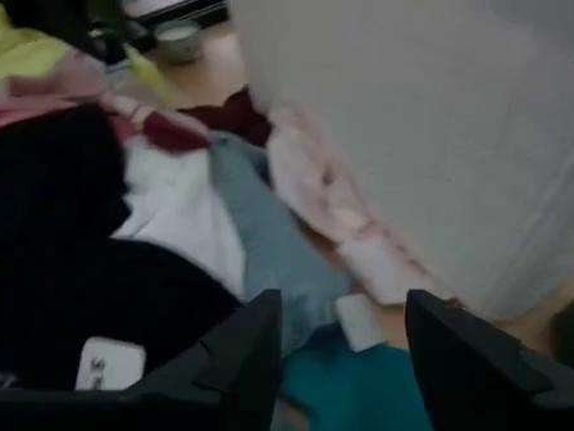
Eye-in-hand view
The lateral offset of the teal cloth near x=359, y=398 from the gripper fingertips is 1 in to the right.
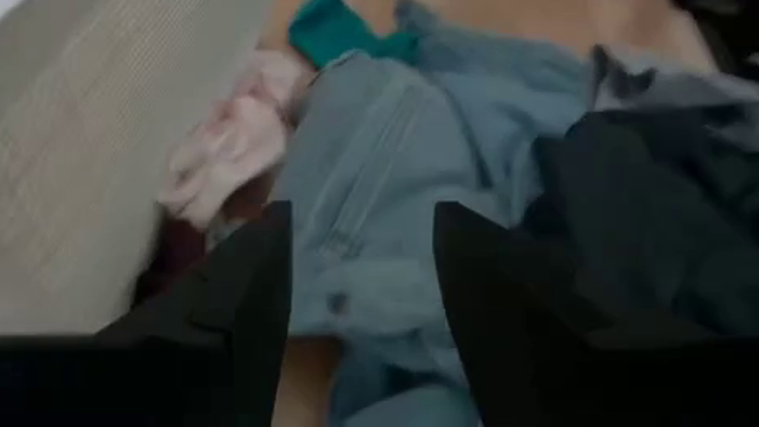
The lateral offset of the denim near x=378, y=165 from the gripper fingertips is 1 in to the right.
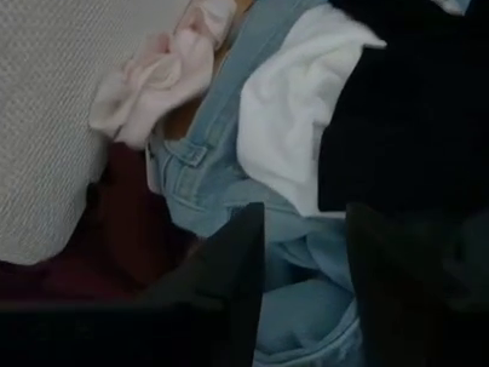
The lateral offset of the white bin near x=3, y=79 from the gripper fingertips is 5 in to the left.
